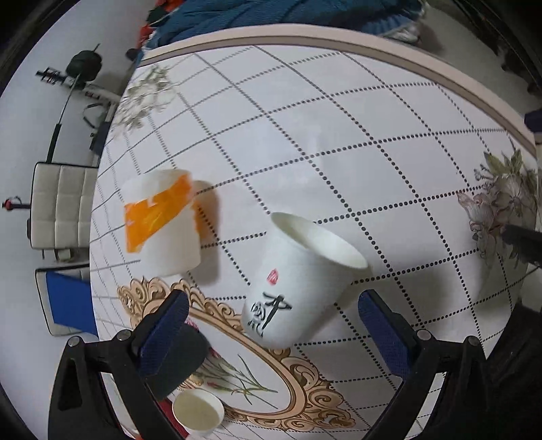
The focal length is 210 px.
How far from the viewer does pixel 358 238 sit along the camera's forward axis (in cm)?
17.7

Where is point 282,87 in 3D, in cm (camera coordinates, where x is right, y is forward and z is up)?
(1.1, 19.0, 15.8)

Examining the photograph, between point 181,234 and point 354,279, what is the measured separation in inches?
6.64

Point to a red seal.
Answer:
(272, 277)

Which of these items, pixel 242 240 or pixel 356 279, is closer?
pixel 356 279

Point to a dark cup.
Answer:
(176, 358)

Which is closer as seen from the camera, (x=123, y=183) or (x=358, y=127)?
(x=358, y=127)

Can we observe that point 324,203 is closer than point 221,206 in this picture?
Yes

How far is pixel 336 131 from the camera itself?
0.581 ft

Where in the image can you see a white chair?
(61, 210)

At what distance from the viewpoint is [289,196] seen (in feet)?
0.64

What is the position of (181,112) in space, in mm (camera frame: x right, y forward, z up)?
(-126, 234, 162)

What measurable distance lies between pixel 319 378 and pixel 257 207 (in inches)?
8.25

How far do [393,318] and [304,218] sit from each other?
126 mm

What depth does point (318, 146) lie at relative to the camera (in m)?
0.18

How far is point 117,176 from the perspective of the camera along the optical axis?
285mm

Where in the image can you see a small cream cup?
(198, 411)

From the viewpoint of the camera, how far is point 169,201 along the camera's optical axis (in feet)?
0.57

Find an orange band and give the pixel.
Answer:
[162, 220]

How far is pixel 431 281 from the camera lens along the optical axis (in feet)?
0.51

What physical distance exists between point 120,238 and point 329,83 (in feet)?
1.24

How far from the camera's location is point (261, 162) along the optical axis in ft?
0.66
